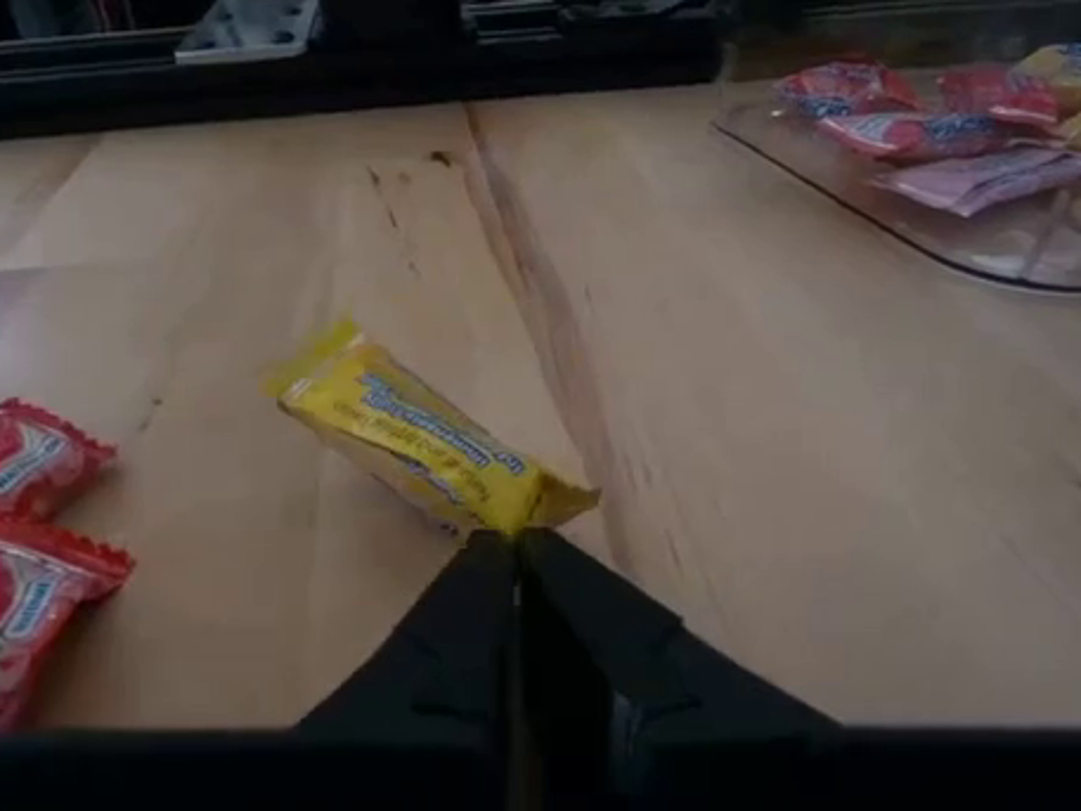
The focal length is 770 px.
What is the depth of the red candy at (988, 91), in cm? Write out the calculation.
True span ~ 3.3 cm
Endpoints: (939, 81), (1058, 105)
Apparent span = sqrt((1058 - 939)**2 + (105 - 81)**2) = 121 px
Distance from the camera = focal length * true span / apparent span = 770 * 3.3 / 121 = 21.0 cm
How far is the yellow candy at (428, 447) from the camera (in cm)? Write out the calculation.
True span ~ 1.5 cm
Endpoints: (399, 490), (456, 409)
Apparent span = sqrt((456 - 399)**2 + (490 - 409)**2) = 99 px
Distance from the camera = focal length * true span / apparent span = 770 * 1.5 / 99 = 11.7 cm
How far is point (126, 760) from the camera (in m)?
0.04
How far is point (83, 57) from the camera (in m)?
0.32
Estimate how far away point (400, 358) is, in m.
0.16
